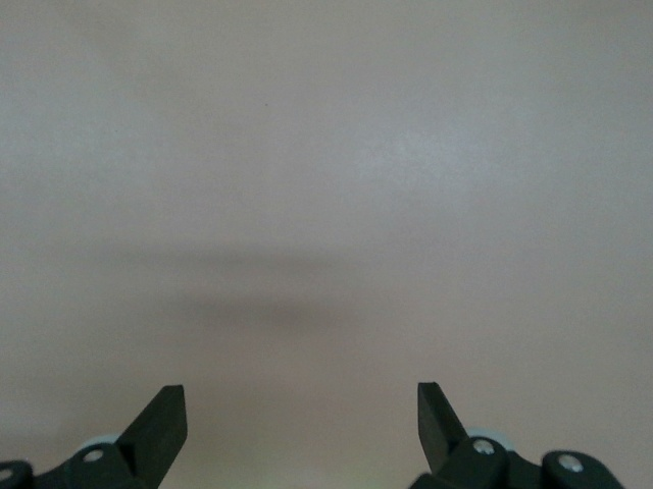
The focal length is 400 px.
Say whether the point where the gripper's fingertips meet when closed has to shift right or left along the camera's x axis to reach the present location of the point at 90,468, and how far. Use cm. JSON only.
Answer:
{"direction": "left", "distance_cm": 5.0}

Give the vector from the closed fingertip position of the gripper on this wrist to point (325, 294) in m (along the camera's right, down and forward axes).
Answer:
(0.006, 0.019, 0.470)

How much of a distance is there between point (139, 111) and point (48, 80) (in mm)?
150

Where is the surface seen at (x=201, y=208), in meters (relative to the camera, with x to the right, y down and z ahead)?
(-0.203, -0.060, 0.627)

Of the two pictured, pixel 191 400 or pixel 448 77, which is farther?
pixel 191 400

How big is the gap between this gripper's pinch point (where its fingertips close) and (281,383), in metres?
0.526

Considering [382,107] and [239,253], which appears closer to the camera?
[382,107]

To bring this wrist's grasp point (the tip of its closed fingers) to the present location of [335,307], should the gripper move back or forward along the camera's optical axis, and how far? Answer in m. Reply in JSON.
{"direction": "forward", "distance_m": 0.470}

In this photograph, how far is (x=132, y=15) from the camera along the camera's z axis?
0.590 meters

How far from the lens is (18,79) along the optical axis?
61.0 centimetres

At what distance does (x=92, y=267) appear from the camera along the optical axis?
646mm

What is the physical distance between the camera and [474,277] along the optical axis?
0.610 metres

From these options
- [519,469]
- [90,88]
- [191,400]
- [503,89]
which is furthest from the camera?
[191,400]

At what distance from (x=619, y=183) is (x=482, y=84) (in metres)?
0.251

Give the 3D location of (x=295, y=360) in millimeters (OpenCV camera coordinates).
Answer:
(-55, 188, 651)

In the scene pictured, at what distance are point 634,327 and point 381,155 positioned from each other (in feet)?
1.546

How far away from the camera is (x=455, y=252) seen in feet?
1.992

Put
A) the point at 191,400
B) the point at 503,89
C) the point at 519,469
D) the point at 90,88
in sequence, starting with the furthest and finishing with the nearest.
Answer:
the point at 191,400
the point at 90,88
the point at 503,89
the point at 519,469

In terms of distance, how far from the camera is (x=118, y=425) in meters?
0.677

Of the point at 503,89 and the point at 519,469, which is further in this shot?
the point at 503,89

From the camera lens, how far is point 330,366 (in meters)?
0.648

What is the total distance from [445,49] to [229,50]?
0.319m

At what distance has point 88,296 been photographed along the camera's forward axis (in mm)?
652

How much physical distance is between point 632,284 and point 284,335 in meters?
0.544

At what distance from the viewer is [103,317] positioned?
0.656 meters

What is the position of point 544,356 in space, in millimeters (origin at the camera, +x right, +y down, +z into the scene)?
(340, 174, 618)

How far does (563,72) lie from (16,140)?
839 millimetres
